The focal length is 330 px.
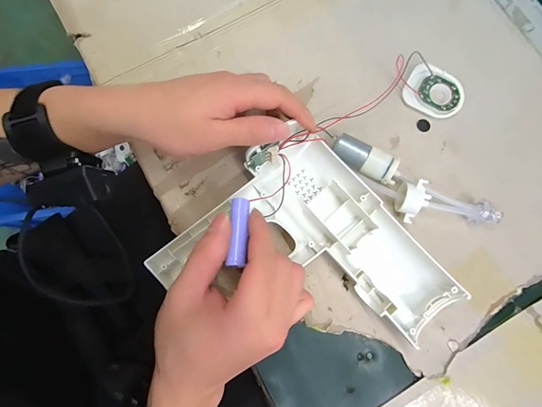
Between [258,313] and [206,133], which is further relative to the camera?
[206,133]

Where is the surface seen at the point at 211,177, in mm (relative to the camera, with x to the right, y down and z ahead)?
(-56, -25, 311)

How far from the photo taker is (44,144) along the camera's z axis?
258mm

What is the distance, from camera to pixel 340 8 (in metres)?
0.343

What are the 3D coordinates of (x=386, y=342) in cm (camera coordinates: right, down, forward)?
(10.1, 12.1, 28.5)

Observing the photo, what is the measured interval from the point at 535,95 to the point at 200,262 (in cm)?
37.1

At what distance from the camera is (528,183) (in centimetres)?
31.6

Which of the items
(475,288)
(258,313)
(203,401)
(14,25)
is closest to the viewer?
(258,313)

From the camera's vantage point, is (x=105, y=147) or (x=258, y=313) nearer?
(x=258, y=313)

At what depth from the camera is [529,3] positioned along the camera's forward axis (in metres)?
0.355

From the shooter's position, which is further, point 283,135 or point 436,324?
point 436,324

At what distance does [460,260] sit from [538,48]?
0.248m

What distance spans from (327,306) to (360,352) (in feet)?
0.158

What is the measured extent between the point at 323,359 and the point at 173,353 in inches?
5.48

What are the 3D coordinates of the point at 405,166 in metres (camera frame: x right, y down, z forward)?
(0.132, -0.036, 0.320)

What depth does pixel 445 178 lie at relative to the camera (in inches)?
12.48

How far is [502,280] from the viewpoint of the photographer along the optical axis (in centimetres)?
30.1

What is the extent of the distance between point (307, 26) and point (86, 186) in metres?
0.261

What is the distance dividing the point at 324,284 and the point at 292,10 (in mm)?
280

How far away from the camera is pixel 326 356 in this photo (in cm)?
28.4

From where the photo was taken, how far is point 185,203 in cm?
30.4

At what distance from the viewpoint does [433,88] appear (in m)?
0.325

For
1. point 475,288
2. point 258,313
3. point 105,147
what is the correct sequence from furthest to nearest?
point 475,288, point 105,147, point 258,313
